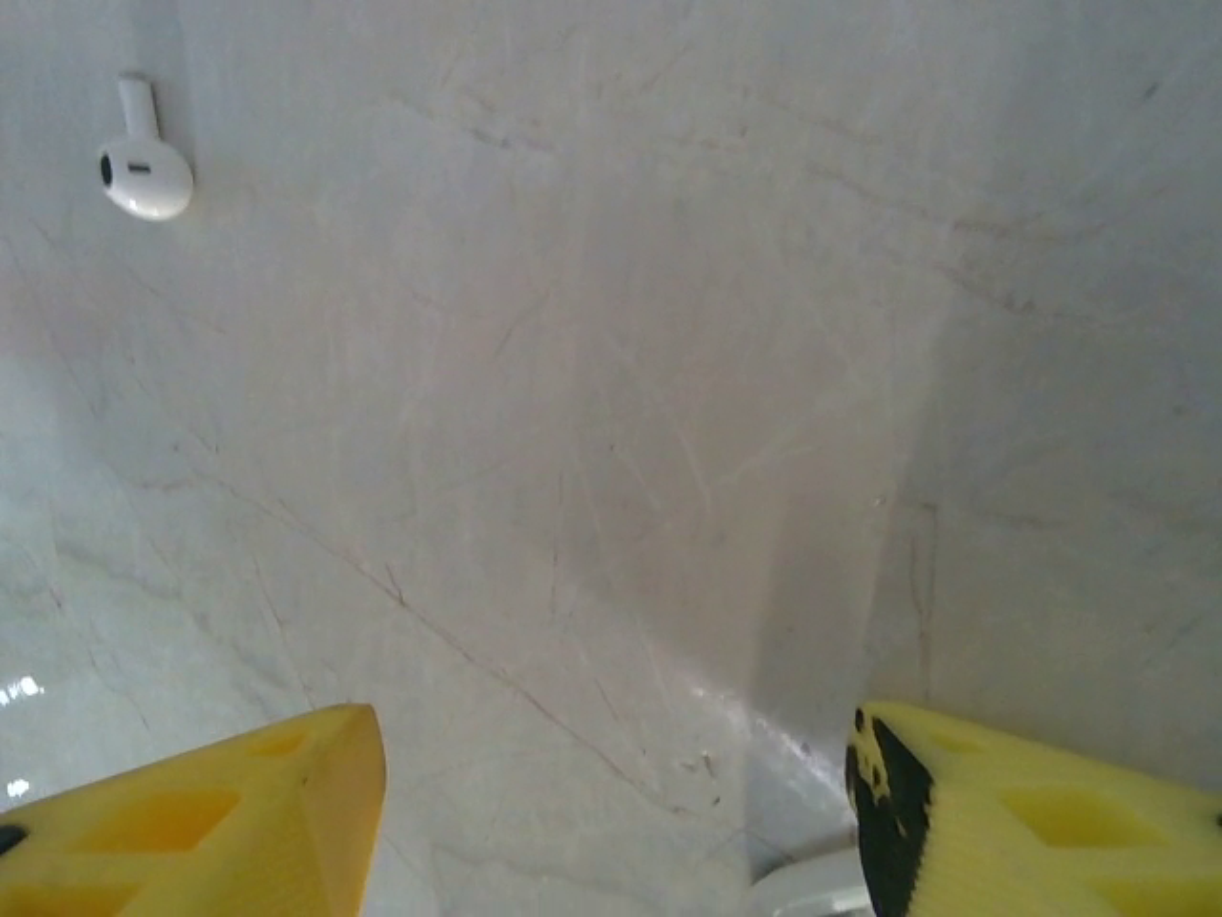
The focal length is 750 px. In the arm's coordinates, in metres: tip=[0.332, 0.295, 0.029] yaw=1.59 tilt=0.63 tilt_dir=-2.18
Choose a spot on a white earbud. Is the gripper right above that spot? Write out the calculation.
White earbud: pixel (146, 172)
Going straight down, the gripper lands at: (675, 693)
Error right in the image ~ -0.108 m
Error up in the image ~ 0.087 m
Image right, in the arm's axes = (cos(yaw), sin(yaw)) = (cos(1.59), sin(1.59)) = (-0.019, 1.000)
Image up, in the arm's axes = (-sin(yaw), cos(yaw)) = (-1.000, -0.019)
Move = error right * image right + error up * image up = -0.108 * (-0.019, 1.000) + 0.087 * (-1.000, -0.019) = (-0.085, -0.110) m
New position = tip + move = (0.332, 0.295) + (-0.085, -0.110) = (0.247, 0.185) m
Length of the move = sqrt((-0.085)**2 + (-0.110)**2) = 0.139 m
Lined up (within 0.02 m)? 0.139 >= 0.02, so no
